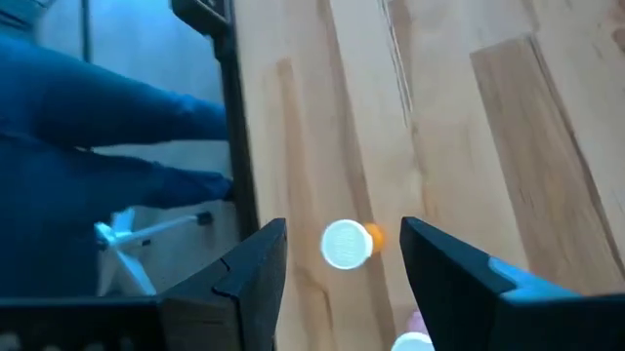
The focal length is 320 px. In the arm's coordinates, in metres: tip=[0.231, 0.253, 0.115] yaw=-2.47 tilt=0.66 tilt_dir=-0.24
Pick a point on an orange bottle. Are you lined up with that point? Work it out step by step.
Orange bottle: at (347, 242)
Where the gripper would land, going straight down: (411, 226)
Gap right in the image ≈ -0.022 m
Gap up in the image ≈ -0.009 m
Image right, in the arm's axes = (cos(yaw), sin(yaw)) = (cos(-2.47), sin(-2.47)) = (-0.783, -0.622)
Image up, in the arm's axes = (-sin(yaw), cos(yaw)) = (0.622, -0.783)
Move = gap right × image right + gap up × image up = -0.022 × (-0.783, -0.622) + (-0.009) × (0.622, -0.783) = (0.012, 0.021) m
Target = tip + move = (0.231, 0.253) + (0.012, 0.021) = (0.243, 0.274) m
Length of the move = √(0.012² + 0.021²) = 0.024 m
Lined up (within 0.02 m)? 0.024 ≥ 0.02, so no
